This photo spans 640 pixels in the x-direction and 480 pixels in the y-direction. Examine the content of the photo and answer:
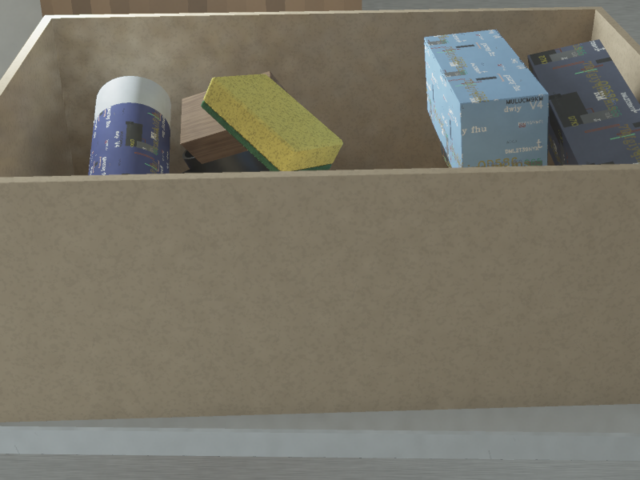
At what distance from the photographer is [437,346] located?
0.782m

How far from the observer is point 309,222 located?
2.365ft

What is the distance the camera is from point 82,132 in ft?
3.604

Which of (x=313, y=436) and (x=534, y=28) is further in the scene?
(x=534, y=28)

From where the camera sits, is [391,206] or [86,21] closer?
[391,206]

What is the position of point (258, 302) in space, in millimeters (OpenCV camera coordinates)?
(-47, 49, 754)

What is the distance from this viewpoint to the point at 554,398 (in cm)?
81.4

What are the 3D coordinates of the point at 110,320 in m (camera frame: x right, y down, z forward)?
(-0.163, 0.063, 0.757)

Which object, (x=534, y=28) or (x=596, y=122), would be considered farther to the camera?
(x=534, y=28)

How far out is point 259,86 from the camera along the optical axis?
2.857 ft

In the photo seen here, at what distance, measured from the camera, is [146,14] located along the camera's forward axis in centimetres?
104.0

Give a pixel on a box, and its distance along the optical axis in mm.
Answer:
[485,102], 766 mm

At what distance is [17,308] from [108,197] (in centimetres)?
12.4

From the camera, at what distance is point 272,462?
176.5 centimetres

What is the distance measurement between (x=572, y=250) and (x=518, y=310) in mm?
65

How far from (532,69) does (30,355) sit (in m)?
0.513

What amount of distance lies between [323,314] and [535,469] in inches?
43.90

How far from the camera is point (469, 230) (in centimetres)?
72.9
